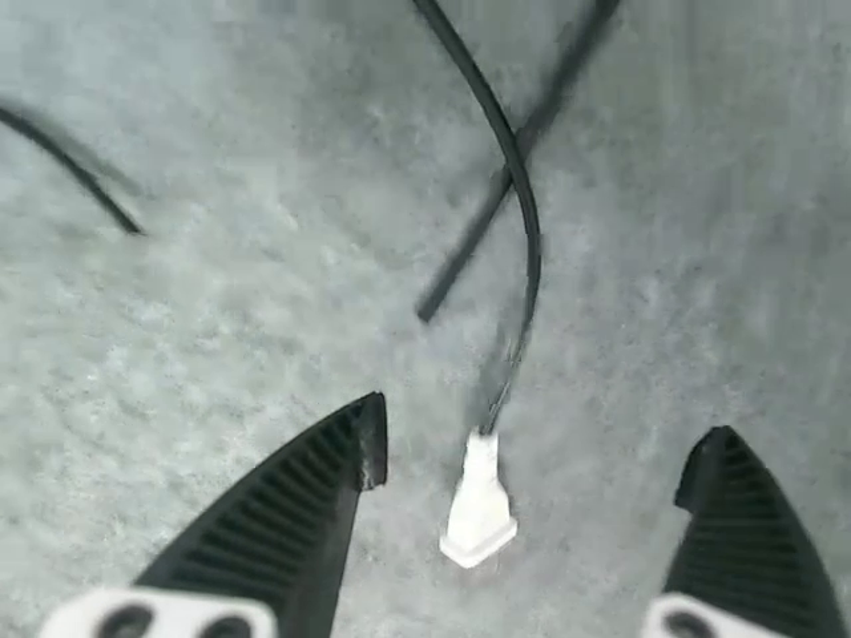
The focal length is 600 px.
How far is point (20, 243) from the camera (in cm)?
19.0
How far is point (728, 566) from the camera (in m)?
0.086
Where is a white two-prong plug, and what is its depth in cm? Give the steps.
Pixel: (478, 515)
Opposite edges: (455, 493), (510, 508)
Size in pixels = √((510 − 455)² + (508 − 493)²) = 57 px
Real size ≈ 1.9 cm
Depth = focal length × real size ÷ size in pixels = 600 × 1.9 ÷ 57 = 20.0 cm
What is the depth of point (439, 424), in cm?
19.1
